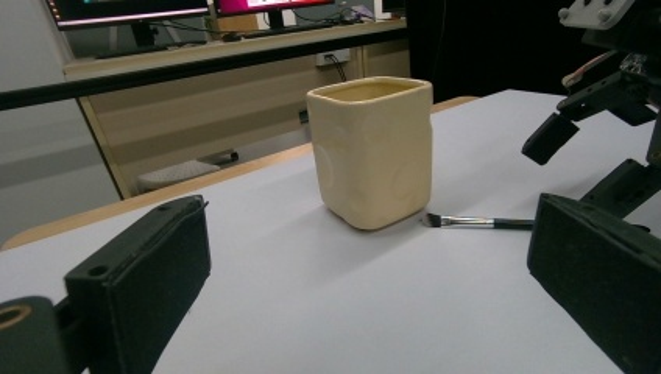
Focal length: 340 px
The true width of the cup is 4 inches.
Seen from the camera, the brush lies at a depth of 11 inches.
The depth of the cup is 10 inches.
